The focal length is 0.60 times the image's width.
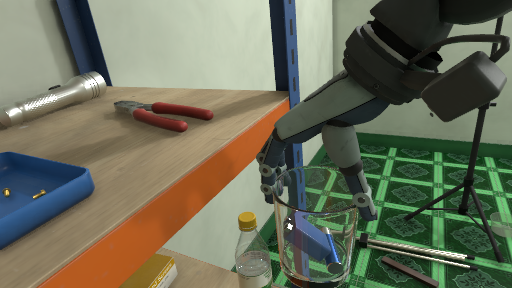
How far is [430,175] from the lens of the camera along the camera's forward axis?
1.949 metres

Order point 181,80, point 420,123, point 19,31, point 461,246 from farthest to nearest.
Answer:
point 420,123 → point 461,246 → point 181,80 → point 19,31

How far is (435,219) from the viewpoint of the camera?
1576 mm

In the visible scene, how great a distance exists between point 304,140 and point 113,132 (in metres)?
0.245

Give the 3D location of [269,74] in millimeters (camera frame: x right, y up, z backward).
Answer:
(61, 312, -1407)

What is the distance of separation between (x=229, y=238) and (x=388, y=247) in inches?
29.33

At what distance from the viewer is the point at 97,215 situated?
0.706 ft

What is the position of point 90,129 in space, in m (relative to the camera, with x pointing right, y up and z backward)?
(-0.208, 0.018, -0.394)

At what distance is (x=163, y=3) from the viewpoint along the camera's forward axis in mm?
817

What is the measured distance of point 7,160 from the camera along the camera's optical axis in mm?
295

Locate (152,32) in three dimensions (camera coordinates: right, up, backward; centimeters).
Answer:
(-26.3, 28.3, -79.5)

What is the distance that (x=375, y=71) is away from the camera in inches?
7.71

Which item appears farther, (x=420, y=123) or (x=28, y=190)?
(x=420, y=123)

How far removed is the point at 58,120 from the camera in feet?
1.472

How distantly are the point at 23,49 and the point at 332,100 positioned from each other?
22.79 inches

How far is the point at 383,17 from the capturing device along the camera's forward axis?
19.0 centimetres

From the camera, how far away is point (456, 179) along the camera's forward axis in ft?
6.167

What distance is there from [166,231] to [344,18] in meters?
2.227

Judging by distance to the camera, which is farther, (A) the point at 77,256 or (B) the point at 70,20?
(B) the point at 70,20

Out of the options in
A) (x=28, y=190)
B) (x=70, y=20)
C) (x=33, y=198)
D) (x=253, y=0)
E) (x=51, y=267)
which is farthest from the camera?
(x=253, y=0)

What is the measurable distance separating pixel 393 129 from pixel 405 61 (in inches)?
90.58

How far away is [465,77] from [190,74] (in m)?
0.880
